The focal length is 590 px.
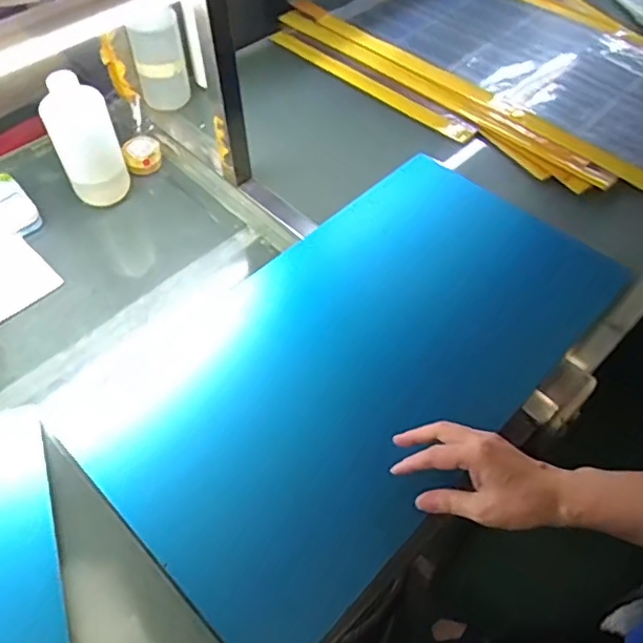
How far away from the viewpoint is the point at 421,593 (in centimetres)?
122.6

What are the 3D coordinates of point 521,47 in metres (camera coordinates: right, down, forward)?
(0.358, -0.489, 1.039)

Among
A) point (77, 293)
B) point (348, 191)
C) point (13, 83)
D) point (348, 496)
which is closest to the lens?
point (77, 293)

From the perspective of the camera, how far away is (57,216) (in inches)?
31.83

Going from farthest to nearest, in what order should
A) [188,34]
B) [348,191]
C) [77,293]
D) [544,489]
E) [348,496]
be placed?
[348,191] > [348,496] > [188,34] > [77,293] > [544,489]

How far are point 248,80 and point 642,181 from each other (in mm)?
701

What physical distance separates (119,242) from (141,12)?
0.355 m

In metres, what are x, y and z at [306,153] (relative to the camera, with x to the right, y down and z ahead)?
(-0.028, -0.311, 1.085)

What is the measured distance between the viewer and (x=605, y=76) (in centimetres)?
98.1

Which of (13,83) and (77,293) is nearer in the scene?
(77,293)

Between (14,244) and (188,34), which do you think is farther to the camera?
(188,34)

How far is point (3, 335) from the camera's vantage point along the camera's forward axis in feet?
2.231

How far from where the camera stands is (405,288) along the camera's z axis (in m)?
0.905

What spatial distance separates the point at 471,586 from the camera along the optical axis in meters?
1.204

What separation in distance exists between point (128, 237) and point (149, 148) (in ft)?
0.443

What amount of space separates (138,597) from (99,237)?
1.592ft

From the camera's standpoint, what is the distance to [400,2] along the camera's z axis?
114.6 cm

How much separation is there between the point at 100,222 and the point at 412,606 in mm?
970

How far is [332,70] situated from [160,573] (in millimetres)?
851

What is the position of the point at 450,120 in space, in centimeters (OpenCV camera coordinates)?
(20.5, -32.1, 93.1)

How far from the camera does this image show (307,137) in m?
1.072

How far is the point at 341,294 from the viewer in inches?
35.38
